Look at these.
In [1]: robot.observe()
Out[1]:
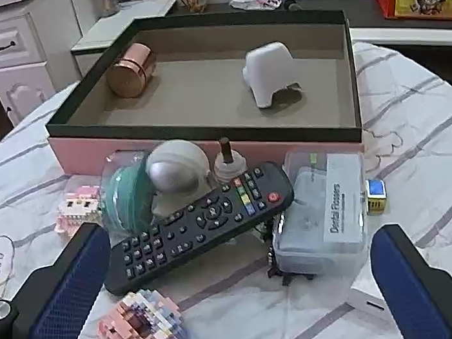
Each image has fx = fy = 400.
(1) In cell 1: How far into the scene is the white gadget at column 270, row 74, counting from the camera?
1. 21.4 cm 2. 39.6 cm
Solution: 2.
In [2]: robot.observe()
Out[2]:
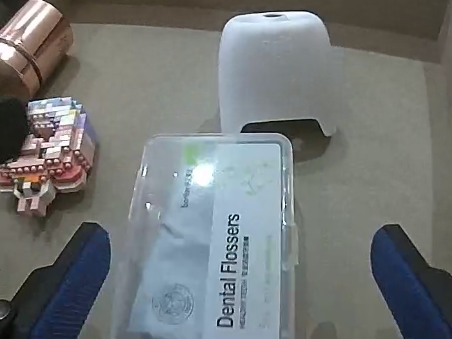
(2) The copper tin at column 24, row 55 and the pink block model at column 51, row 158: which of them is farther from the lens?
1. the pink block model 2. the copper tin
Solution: 2.
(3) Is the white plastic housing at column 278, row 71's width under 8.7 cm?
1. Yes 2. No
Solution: 1.
